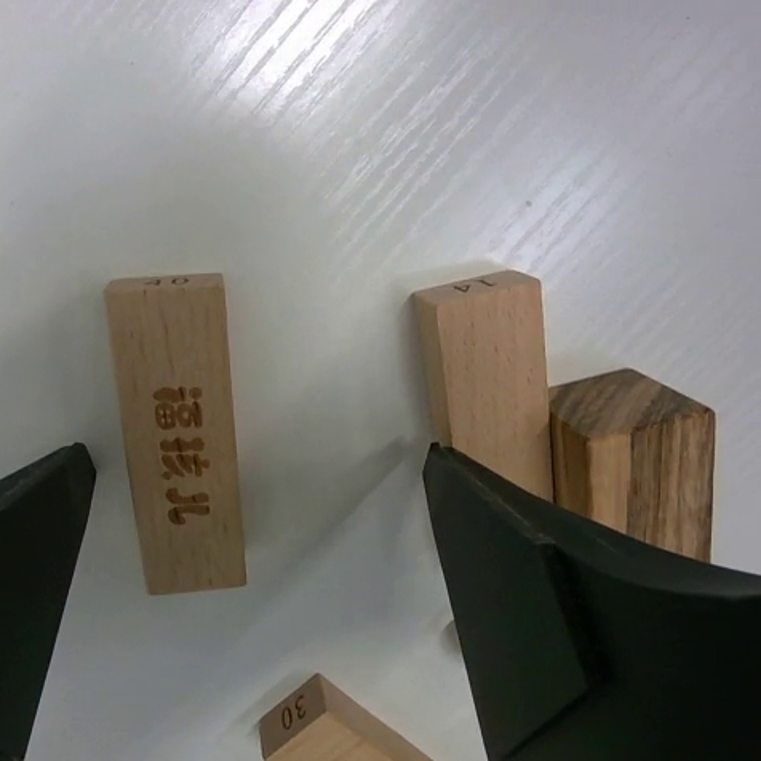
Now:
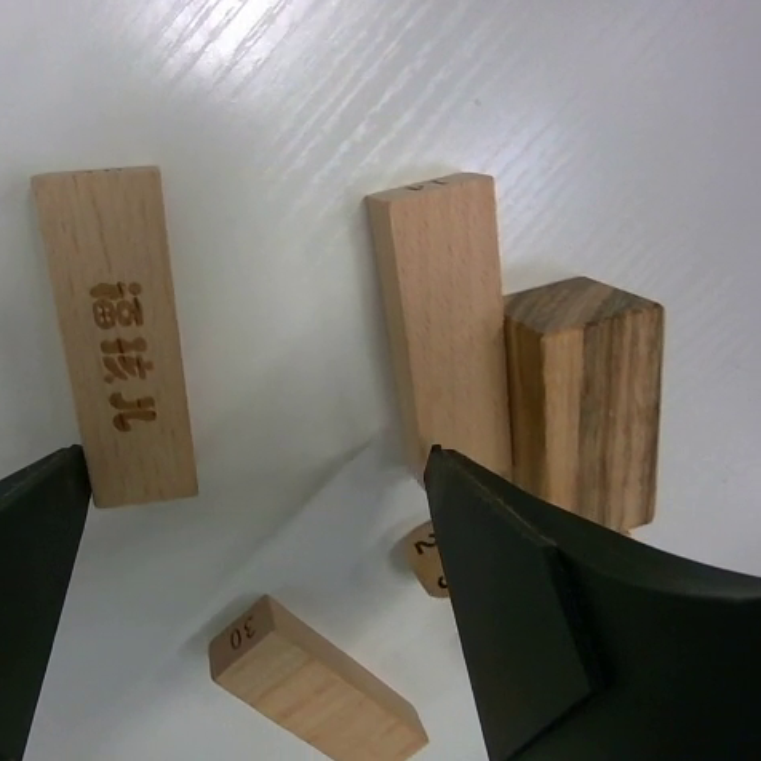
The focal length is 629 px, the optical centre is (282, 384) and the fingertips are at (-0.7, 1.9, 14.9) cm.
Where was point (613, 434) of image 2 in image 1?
[662, 534]
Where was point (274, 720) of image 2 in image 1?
out of view
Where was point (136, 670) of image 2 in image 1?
[186, 746]
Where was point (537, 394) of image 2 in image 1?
[584, 493]
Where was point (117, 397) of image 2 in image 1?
[173, 492]
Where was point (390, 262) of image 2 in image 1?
[436, 361]
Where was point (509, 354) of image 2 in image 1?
[554, 448]
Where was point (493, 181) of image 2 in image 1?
[540, 284]
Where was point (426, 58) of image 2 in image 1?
[476, 166]
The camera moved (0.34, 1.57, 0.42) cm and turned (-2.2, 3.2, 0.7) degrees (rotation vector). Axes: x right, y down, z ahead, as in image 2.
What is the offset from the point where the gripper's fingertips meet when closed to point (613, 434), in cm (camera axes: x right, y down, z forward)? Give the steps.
Same point in image 1: (662, 534)
Lens distortion: small
Corrected for the turn = (662, 534) rotated by (2.2, -3.2, -0.7) degrees = (614, 500)
Disparity in y = 500 - 434 = 66 px
Pixels from centre = 500 - 384 = 116 px
Depth = (focal length * move down - pixels from centre * move ahead) / disparity = (629 * 1.57 - 116 * 0.42) / 66 = (987.53 - 48.72) / 66 = 938.81 / 66 = 14.2 cm
Right of the camera = (x - centre x) * depth / focal length = (613 - 282) * 14.2 / 629 = 7.5 cm
Down from the camera = (y - centre y) * depth / focal length = (434 - 384) * 14.2 / 629 = 1.1 cm
From the fingertips = (right, down, depth) - fingertips = (7.5, 1.1, 14.2) - (-0.7, 1.9, 14.9) = (8.2, -0.8, -0.7) cm
Between the fingers? no
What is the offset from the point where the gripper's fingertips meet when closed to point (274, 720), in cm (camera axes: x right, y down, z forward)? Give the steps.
Same point in image 1: out of view, so can't triangulate
Estimated depth: about 18.0 cm
Right of the camera = (x - centre x) * depth / focal length = (274 - 282) * 18.0 / 629 = -0.2 cm
Down from the camera = (y - centre y) * depth / focal length = (720 - 384) * 18.0 / 629 = 9.6 cm
From the fingertips = (right, down, depth) - fingertips = (-0.2, 9.6, 18.0) - (-0.7, 1.9, 14.9) = (0.5, 7.7, 3.1) cm
Between the fingers? no
